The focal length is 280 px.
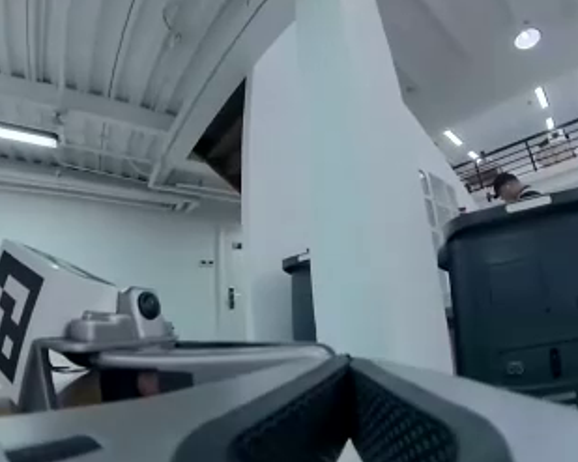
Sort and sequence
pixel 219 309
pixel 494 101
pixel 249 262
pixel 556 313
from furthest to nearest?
pixel 494 101, pixel 219 309, pixel 249 262, pixel 556 313

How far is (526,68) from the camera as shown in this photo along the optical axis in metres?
3.717

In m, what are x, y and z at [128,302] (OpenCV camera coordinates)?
(-0.094, 0.040, 0.158)

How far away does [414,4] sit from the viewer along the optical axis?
10.848 ft

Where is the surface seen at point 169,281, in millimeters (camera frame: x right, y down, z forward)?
(-1574, 651, 3685)

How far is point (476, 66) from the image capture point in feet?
13.391

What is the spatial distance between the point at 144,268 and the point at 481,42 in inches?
251.55

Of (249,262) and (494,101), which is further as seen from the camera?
(494,101)

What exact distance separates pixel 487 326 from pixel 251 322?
38.93 inches

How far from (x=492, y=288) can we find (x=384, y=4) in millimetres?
4617

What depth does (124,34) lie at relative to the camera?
1.605 meters

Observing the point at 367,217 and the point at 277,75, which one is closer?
the point at 367,217

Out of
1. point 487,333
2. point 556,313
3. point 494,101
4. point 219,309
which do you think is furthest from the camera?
point 494,101

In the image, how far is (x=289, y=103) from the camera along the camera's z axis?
1.714 m

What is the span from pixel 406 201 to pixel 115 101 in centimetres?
260.7

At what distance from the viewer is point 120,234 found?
3.566 metres

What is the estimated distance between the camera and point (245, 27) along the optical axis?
4.663 ft

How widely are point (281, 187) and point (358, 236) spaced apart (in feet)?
3.379

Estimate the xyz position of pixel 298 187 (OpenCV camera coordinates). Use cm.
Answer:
(4.8, -23.9, 157.1)

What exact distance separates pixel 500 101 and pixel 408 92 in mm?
2146

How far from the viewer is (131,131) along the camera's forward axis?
2.691 metres

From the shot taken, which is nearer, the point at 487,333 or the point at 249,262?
the point at 487,333

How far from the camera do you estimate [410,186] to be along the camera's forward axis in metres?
0.644
